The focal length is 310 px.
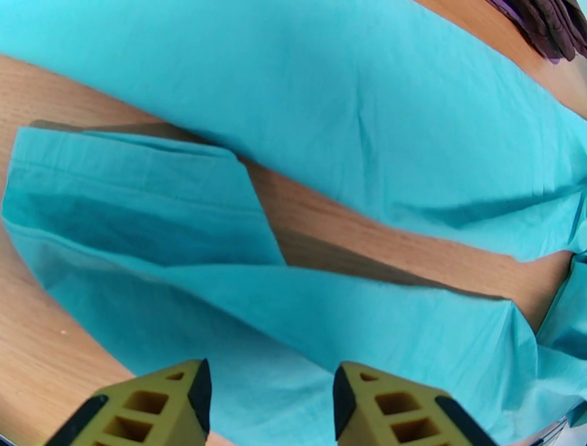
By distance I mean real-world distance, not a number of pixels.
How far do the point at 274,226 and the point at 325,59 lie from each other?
83mm

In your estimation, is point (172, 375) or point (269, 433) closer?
point (172, 375)

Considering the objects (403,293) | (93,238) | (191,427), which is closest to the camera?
(191,427)

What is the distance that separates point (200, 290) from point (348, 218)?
0.07m

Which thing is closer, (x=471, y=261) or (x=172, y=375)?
(x=172, y=375)

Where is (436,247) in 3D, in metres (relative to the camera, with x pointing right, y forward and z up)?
(0.086, 0.149, -0.012)

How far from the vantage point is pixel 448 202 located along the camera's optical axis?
147 millimetres

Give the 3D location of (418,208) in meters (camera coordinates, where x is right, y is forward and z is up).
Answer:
(0.071, 0.143, 0.008)

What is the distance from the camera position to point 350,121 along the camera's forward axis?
13.4 cm

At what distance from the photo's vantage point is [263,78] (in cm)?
12.6

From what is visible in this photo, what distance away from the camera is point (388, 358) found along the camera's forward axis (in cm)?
14.6

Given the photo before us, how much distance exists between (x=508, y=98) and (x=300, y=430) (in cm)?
25.8

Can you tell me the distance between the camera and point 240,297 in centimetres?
12.7

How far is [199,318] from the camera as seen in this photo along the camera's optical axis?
0.13 m

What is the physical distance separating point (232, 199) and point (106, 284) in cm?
6.7

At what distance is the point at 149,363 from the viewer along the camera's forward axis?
0.402ft

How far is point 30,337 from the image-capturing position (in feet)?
0.37

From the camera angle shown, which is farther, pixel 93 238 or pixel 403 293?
pixel 403 293

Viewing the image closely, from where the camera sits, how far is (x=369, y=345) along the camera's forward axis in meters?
0.14

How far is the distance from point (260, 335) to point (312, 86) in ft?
0.38

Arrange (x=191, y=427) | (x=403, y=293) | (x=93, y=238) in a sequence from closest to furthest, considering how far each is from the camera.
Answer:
(x=191, y=427)
(x=93, y=238)
(x=403, y=293)

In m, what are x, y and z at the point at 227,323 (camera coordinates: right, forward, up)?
(-0.021, 0.128, -0.042)
